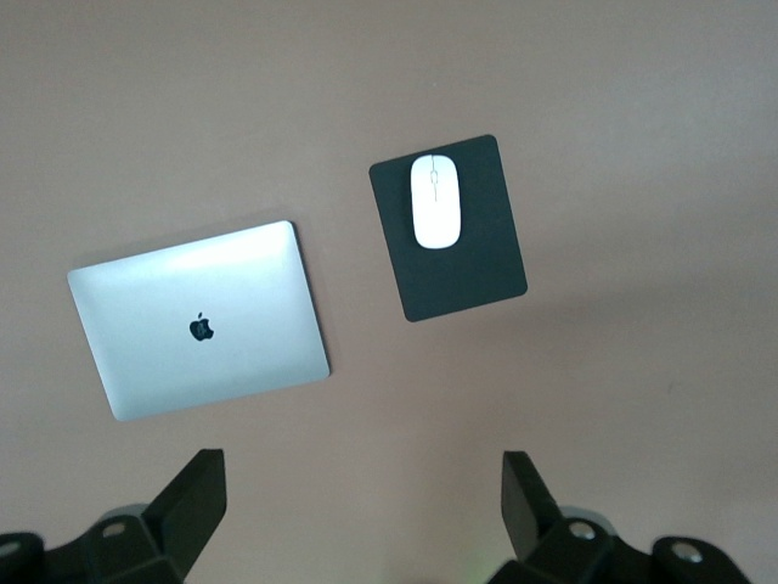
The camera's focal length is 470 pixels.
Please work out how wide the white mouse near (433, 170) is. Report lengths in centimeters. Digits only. 5.6
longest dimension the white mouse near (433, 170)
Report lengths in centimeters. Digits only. 11.3
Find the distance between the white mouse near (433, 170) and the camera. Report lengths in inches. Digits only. 22.4
